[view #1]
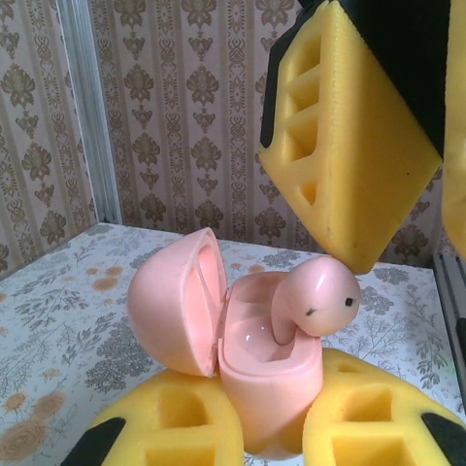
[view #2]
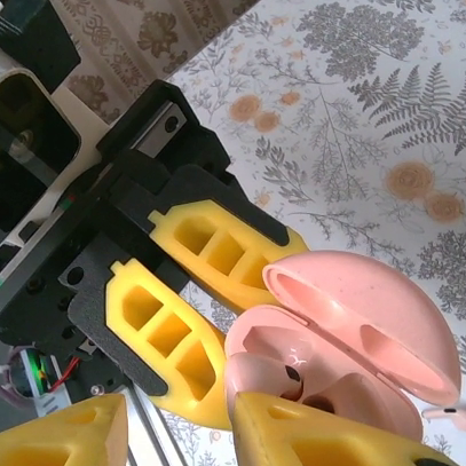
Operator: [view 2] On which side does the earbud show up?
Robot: right
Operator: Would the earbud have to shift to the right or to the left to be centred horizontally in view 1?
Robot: left
